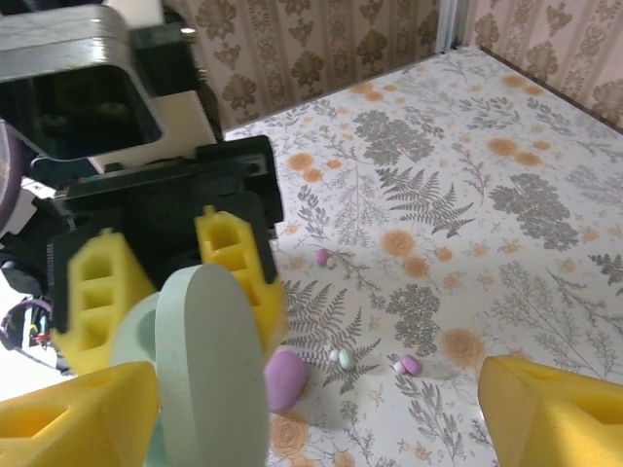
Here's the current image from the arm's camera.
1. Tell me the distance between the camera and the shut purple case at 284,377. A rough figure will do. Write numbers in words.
thirty-seven centimetres
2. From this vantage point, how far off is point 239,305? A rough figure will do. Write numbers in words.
twelve centimetres
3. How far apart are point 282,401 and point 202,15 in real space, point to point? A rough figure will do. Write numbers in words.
fifty-nine centimetres
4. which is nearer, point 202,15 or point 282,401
point 282,401
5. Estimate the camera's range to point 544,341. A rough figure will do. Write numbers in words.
thirty-eight centimetres
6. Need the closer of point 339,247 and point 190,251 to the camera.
point 190,251
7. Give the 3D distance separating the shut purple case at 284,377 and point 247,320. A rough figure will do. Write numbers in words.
twenty-seven centimetres
